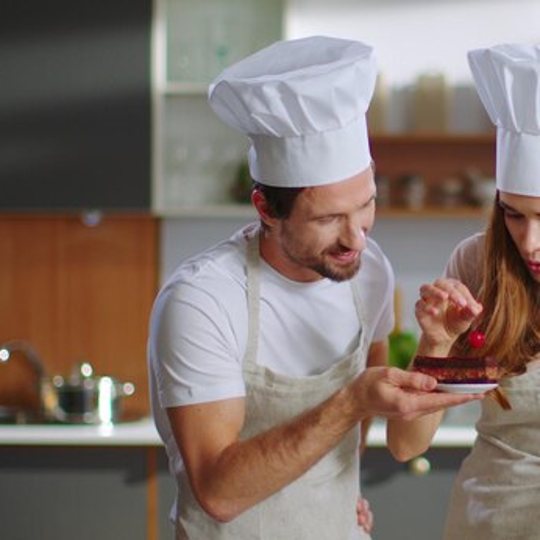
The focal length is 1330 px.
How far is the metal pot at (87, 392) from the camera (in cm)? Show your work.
Opposite edges: (40, 390), (135, 390)
Physical size ~ 30.0 cm
Size in the image = 135 - 40 = 95 px
Distance = focal length * physical size / size in the image = 1330 * 30.0 / 95 = 420.0 cm
